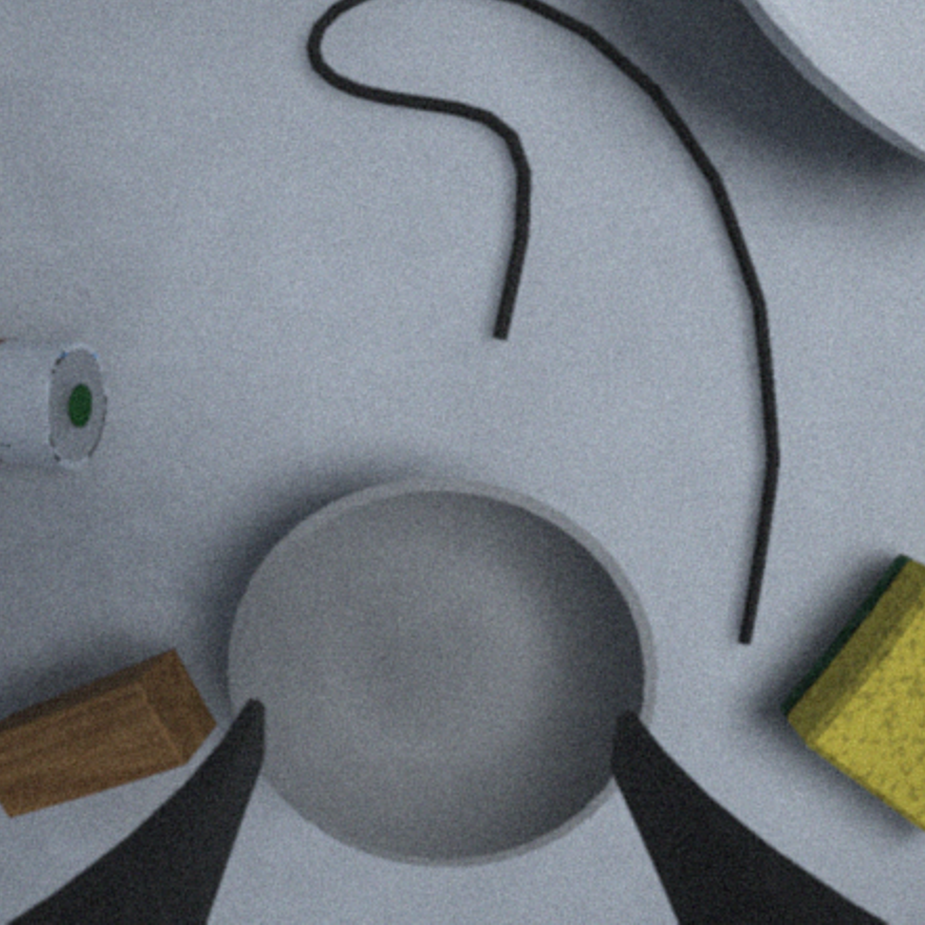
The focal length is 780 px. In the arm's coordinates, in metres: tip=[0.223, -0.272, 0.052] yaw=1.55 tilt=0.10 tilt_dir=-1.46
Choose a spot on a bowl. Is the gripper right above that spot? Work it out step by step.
Bowl: at (441, 670)
Going straight down, the gripper lands at: (458, 622)
Gap right in the picture ≈ -0.004 m
Gap up in the picture ≈ -0.013 m
Picture right, in the arm's axes = (cos(yaw), sin(yaw)) = (cos(1.55), sin(1.55)) = (0.021, 1.000)
Picture up, in the arm's axes = (-sin(yaw), cos(yaw)) = (-1.000, 0.021)
Move = gap right × picture right + gap up × picture up = -0.004 × (0.021, 1.000) + (-0.013) × (-1.000, 0.021) = (0.013, -0.004) m
Target = tip + move = (0.223, -0.272) + (0.013, -0.004) = (0.236, -0.276) m
Distance to move = √(0.013² + (-0.004)²) = 0.014 m
Lined up (within 0.02 m)? 0.014 < 0.02, so yes
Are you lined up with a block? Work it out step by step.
Block: at (95, 737)
Going straight down, the gripper lands at: (458, 622)
Gap right in the picture ≈ -0.093 m
Gap up in the picture ≈ -0.036 m
Picture right, in the arm's axes = (cos(yaw), sin(yaw)) = (cos(1.55), sin(1.55)) = (0.021, 1.000)
Picture up, in the arm's axes = (-sin(yaw), cos(yaw)) = (-1.000, 0.021)
Move = gap right × picture right + gap up × picture up = -0.093 × (0.021, 1.000) + (-0.036) × (-1.000, 0.021) = (0.034, -0.094) m
Target = tip + move = (0.223, -0.272) + (0.034, -0.094) = (0.257, -0.366) m
Distance to move = √(0.034² + (-0.094)²) = 0.100 m
Lined up (within 0.02 m)? 0.100 ≥ 0.02, so no
